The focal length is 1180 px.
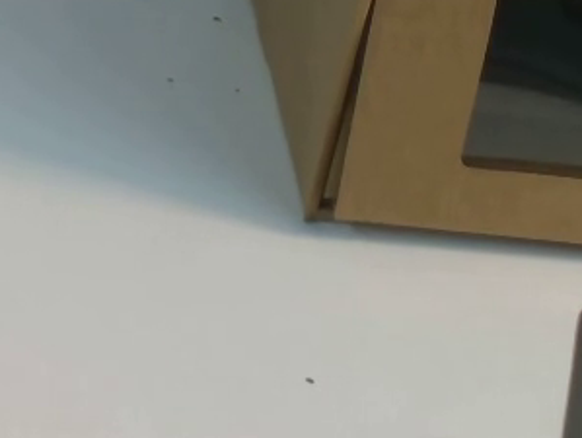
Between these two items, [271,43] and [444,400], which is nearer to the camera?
[444,400]

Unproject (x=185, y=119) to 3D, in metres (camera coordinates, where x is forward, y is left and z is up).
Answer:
(0.517, 0.046, 0.044)

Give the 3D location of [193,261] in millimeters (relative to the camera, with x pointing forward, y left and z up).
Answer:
(426, 35, -16)

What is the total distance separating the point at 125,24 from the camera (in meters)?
0.594

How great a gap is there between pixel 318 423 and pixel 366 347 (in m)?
0.046

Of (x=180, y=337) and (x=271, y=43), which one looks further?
(x=271, y=43)

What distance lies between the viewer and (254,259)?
17.16 inches

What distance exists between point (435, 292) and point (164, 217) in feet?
0.344

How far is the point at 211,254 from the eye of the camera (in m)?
0.432

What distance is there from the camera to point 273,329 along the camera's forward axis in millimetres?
401

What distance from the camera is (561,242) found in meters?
0.490

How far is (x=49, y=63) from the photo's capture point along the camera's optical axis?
53.9 cm

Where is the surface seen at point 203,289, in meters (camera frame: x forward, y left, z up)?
(0.414, 0.031, -0.025)

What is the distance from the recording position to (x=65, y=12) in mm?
591

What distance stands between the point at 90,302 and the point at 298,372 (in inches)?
2.88

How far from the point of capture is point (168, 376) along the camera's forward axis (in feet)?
1.216

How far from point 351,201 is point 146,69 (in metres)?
0.148

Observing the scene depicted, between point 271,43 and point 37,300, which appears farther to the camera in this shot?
point 271,43

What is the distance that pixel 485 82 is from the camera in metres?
0.446

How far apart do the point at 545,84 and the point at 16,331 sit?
22.0 cm

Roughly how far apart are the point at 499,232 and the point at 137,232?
144 millimetres
